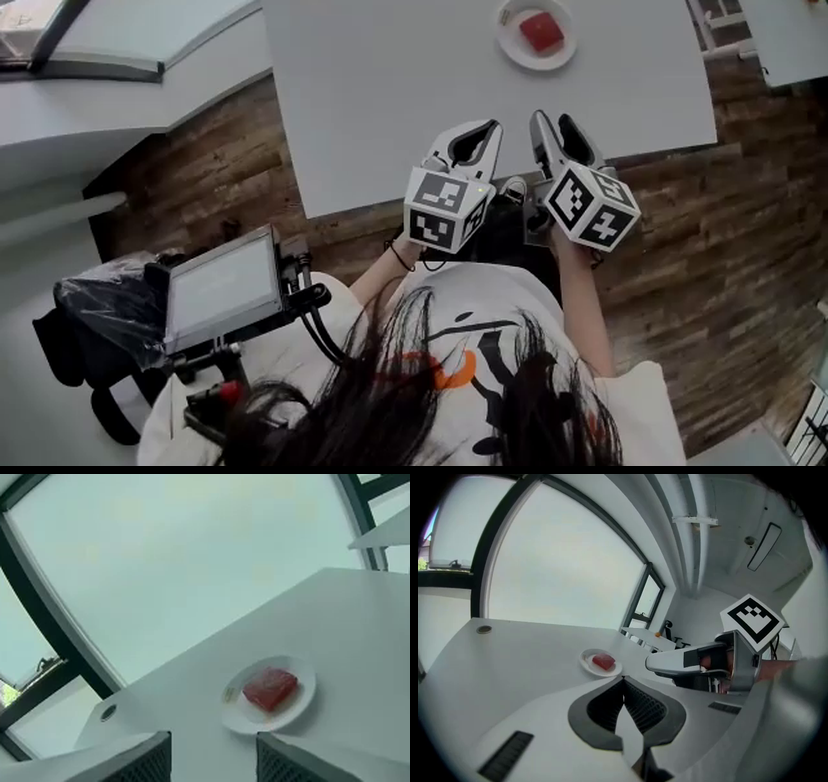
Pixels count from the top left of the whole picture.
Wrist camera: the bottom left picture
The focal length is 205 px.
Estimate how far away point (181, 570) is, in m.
0.884
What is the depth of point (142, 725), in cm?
38.5
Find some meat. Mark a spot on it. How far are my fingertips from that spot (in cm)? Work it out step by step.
Where the fingertips would meet: at (198, 727), depth ≈ 10.7 cm
Meat: at (273, 688), depth ≈ 26.3 cm
Ahead = object depth - fingertip depth = 26.3 - 10.7 = 15.6 cm
Right of the fingertips ≈ 8.9 cm
Down from the fingertips ≈ 2.4 cm
Distance = √(ahead² + right² + down²) = √(15.6² + 8.9² + 2.4²) = 18.1 cm
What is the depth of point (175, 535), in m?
0.838
